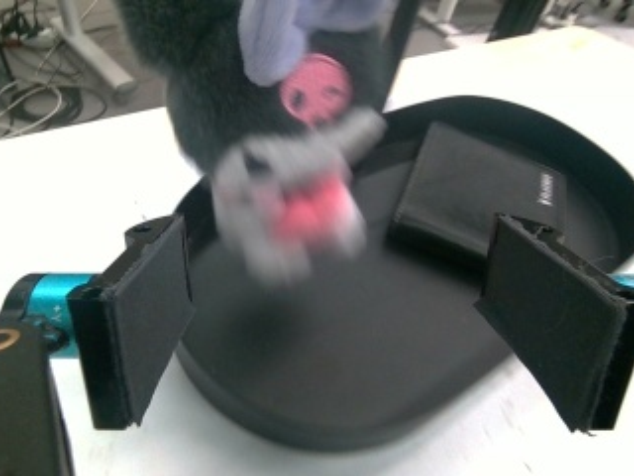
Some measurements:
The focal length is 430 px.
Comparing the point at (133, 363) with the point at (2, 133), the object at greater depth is the point at (2, 133).
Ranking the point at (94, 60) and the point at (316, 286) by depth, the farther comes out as the point at (94, 60).
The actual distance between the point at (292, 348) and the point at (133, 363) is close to 12.4 centimeters.
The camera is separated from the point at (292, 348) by 19.3 centimeters.
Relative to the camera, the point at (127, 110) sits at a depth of 128.7 centimeters.
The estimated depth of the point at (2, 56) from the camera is 121.0 centimeters.
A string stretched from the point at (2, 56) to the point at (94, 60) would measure 24.4 centimeters.
